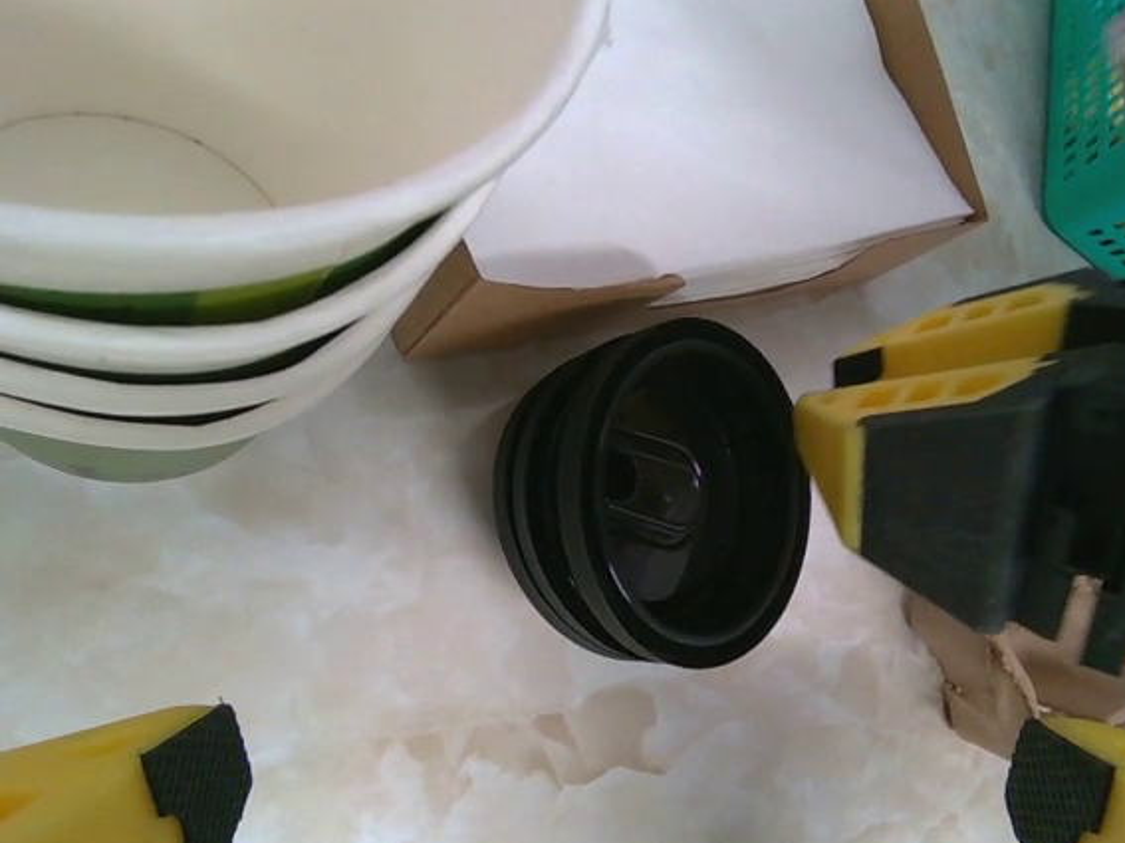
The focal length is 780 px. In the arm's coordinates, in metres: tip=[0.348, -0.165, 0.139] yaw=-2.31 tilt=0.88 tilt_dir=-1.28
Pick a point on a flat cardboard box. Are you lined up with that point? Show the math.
Flat cardboard box: pixel (754, 143)
Spot straight below the gripper: (362, 709)
Error right in the picture ≈ 0.096 m
Error up in the picture ≈ 0.175 m
Picture right, in the arm's axes = (cos(yaw), sin(yaw)) = (cos(-2.31), sin(-2.31)) = (-0.674, -0.739)
Picture up, in the arm's axes = (-sin(yaw), cos(yaw)) = (0.739, -0.674)
Move = error right · picture right + error up · picture up = 0.096 · (-0.674, -0.739) + 0.175 · (0.739, -0.674) = (0.065, -0.189) m
Target = tip + move = (0.348, -0.165) + (0.065, -0.189) = (0.413, -0.354) m
Distance to move = √(0.065² + (-0.189)²) = 0.200 m
Lined up (within 0.02 m)? 0.200 ≥ 0.02, so no
